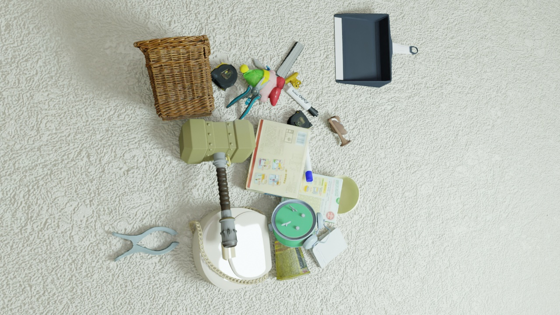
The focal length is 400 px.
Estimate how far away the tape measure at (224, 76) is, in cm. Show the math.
Endpoints: (233, 66), (215, 84)
True size ~ 7.3 cm
Size in the image = sqrt((233 - 215)**2 + (84 - 66)**2) = 25 px
Depth = focal length * true size / size in the image = 400 * 7.3 / 25 = 116.8 cm
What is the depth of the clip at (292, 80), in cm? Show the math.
Endpoints: (296, 72), (296, 88)
True size ~ 5.2 cm
Size in the image = 88 - 72 = 16 px
Depth = focal length * true size / size in the image = 400 * 5.2 / 16 = 130.0 cm
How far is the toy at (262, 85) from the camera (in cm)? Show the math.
Endpoints: (241, 72), (285, 80)
True size ~ 13.2 cm
Size in the image = sqrt((285 - 241)**2 + (80 - 72)**2) = 45 px
Depth = focal length * true size / size in the image = 400 * 13.2 / 45 = 117.3 cm
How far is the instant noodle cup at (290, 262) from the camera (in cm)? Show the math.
Endpoints: (277, 241), (277, 280)
True size ~ 11.1 cm
Size in the image = 280 - 241 = 39 px
Depth = focal length * true size / size in the image = 400 * 11.1 / 39 = 113.8 cm
